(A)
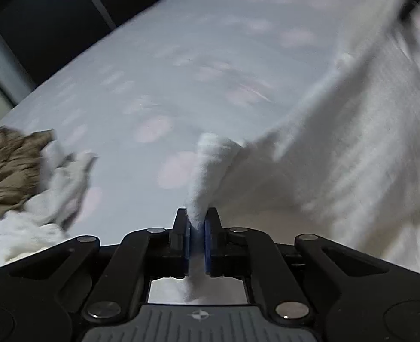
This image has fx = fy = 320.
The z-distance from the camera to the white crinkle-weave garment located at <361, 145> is 193mm.
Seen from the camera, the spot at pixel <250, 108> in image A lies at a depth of 479mm.
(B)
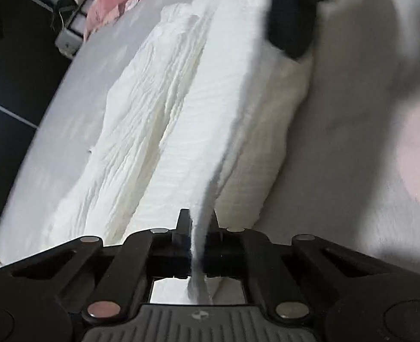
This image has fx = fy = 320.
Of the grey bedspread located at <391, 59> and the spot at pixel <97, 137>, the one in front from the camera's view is the grey bedspread located at <391, 59>.
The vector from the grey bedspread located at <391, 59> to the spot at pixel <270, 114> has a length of 77mm.
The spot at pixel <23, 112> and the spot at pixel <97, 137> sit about 2075mm from each other.
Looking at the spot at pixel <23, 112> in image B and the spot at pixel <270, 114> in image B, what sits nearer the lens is the spot at pixel <270, 114> in image B.
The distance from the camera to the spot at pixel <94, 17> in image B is 1205mm.
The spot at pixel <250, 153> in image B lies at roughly 171mm from the camera.
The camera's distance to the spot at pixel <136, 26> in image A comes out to 1281mm.
